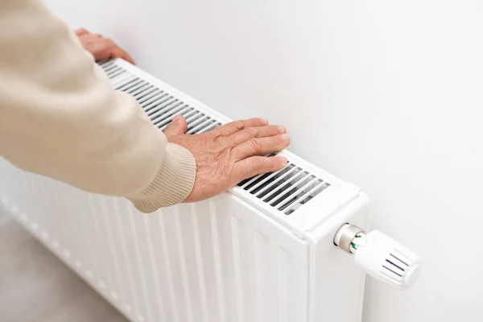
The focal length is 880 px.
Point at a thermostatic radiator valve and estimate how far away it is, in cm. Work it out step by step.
Location: (379, 255)
Endpoints: (337, 231), (417, 278)
Size in pixels = √((417 - 337)² + (278 - 231)²) = 93 px
Physical size ≈ 9.9 cm
Depth = focal length × physical size / size in pixels = 880 × 9.9 / 93 = 93.7 cm
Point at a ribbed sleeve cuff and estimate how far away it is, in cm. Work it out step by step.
Location: (169, 181)
Endpoints: (144, 212), (191, 154)
Size in pixels = √((191 - 144)² + (212 - 154)²) = 75 px
Physical size ≈ 8.5 cm
Depth = focal length × physical size / size in pixels = 880 × 8.5 / 75 = 99.7 cm
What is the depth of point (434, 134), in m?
0.932
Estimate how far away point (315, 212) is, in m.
0.980
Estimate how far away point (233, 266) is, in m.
1.095
